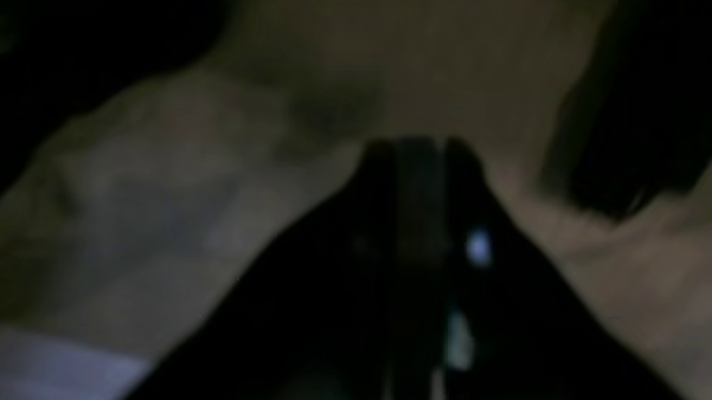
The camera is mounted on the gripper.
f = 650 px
Distance of the spot at pixel (4, 323) from camera < 72cm? Reply YES or NO. -> NO
Need the closer of the spot at pixel (456, 8) and the spot at pixel (134, 277) to the camera. -> the spot at pixel (456, 8)
Estimate depth: the spot at pixel (560, 233). -> roughly 76.0cm
Checking: how far is the spot at pixel (124, 127) from my camera right now? -> roughly 78.2cm
Which is further off, the spot at pixel (87, 258) or the spot at pixel (282, 78)? -> the spot at pixel (87, 258)
how far apart the spot at pixel (124, 127) and the spot at pixel (456, 8) -> roughly 41.3cm
